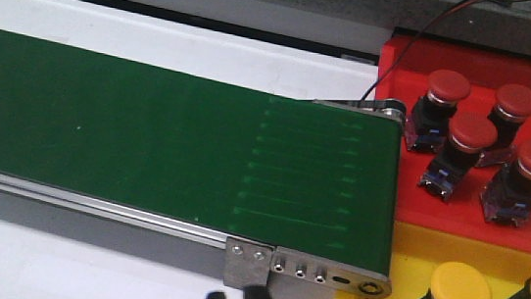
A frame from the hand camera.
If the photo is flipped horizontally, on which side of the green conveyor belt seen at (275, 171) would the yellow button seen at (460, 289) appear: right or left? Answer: left
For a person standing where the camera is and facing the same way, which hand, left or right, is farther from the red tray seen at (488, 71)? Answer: left
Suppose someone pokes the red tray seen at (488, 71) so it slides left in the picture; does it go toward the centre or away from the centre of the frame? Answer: toward the centre
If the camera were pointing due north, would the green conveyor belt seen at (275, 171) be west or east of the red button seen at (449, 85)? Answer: west
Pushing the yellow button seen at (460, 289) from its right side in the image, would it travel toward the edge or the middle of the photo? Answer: the middle
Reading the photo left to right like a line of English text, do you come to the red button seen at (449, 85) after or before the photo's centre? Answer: after
